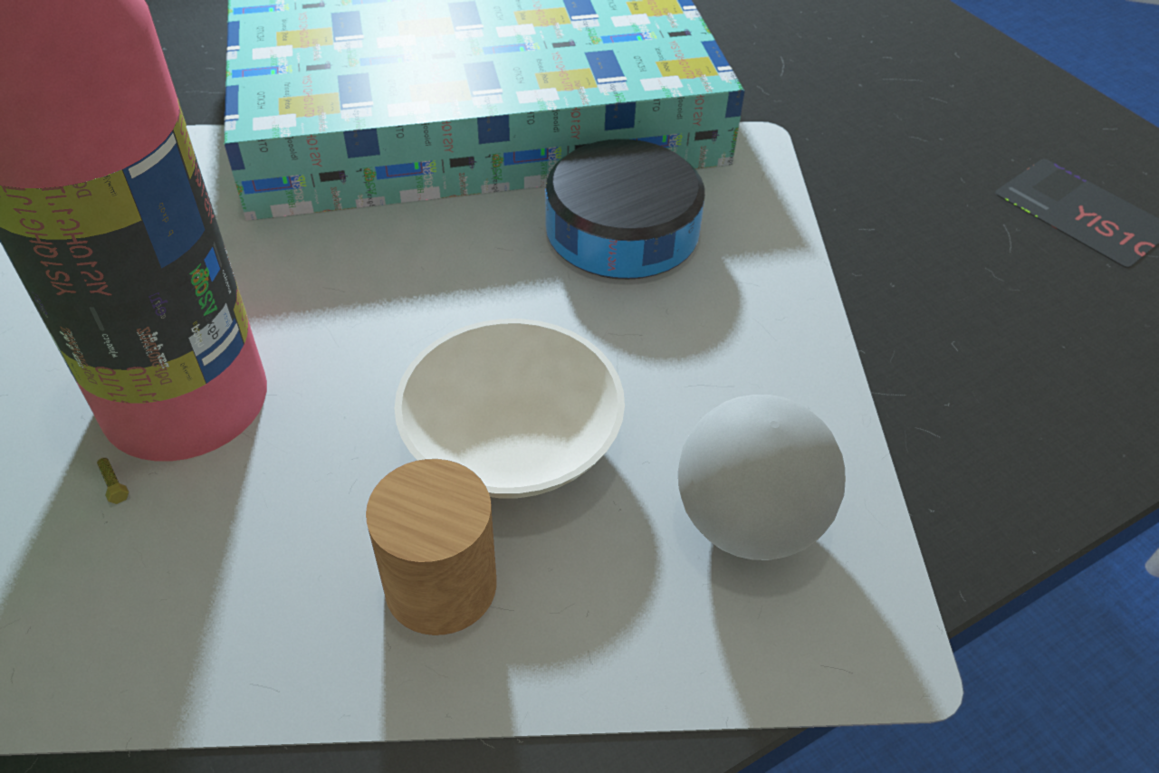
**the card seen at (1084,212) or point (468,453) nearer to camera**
point (468,453)

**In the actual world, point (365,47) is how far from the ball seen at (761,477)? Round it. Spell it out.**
thirty-seven centimetres

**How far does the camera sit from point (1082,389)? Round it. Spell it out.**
forty-eight centimetres

